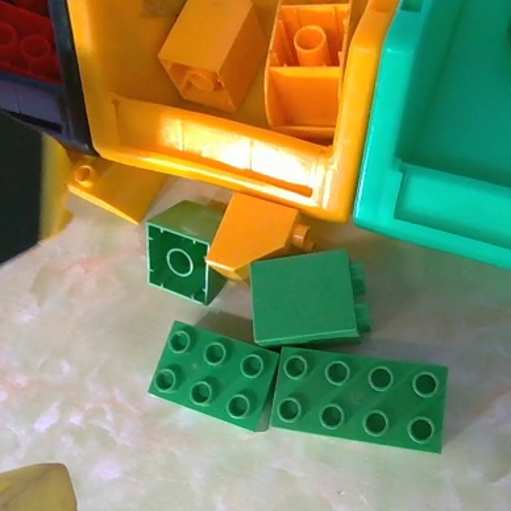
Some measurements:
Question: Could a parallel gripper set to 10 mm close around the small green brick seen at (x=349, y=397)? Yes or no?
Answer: No.

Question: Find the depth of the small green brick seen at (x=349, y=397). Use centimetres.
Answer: 19.0

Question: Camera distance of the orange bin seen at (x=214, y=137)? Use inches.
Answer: 8.0

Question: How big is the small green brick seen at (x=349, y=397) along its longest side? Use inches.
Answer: 2.4

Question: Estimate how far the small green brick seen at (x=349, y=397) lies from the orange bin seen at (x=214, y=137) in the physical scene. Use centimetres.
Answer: 11.3

